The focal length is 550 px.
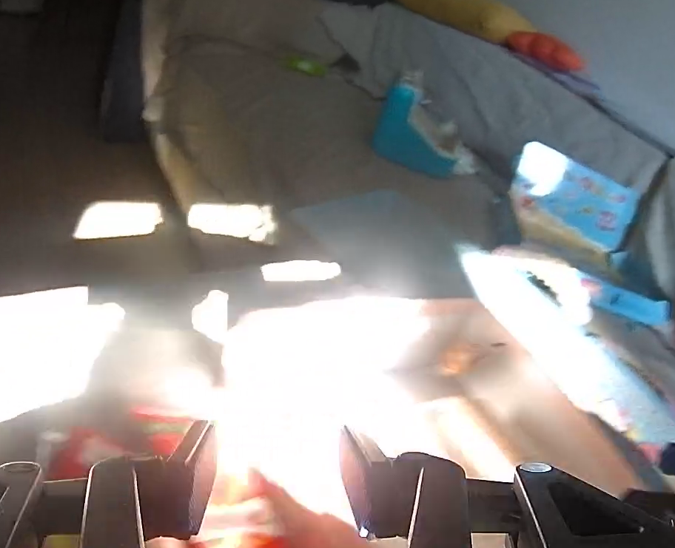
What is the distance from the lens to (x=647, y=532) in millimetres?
67

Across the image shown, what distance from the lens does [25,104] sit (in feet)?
6.117

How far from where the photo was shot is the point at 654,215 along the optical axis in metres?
0.978

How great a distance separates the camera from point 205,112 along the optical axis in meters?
1.264

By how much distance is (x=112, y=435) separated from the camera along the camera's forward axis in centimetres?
28.3

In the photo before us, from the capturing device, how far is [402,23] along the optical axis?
5.314 ft

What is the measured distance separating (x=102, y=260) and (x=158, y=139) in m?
0.502

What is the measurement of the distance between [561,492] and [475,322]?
1.157 feet

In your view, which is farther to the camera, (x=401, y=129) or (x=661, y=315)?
(x=401, y=129)

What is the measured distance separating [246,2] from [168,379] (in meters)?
1.516

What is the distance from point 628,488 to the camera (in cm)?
28.9

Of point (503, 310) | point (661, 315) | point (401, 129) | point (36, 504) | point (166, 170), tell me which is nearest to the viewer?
point (36, 504)

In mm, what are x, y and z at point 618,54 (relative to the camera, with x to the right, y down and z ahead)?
(764, -586, 1263)

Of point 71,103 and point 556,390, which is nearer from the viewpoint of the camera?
point 556,390

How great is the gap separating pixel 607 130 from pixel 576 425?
0.962 meters

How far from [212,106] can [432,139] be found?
0.520 m

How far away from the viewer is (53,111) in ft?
6.195

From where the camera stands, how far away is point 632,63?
1.232 meters

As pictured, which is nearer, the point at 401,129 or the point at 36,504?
the point at 36,504

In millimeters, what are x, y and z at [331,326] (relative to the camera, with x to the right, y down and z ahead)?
(-4, 35, 373)

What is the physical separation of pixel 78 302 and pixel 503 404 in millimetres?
320

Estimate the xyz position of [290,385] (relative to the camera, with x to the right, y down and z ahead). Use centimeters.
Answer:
(-3.1, 7.4, 36.2)

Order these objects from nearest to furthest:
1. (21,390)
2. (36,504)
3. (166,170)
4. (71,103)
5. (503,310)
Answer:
(36,504), (21,390), (503,310), (166,170), (71,103)
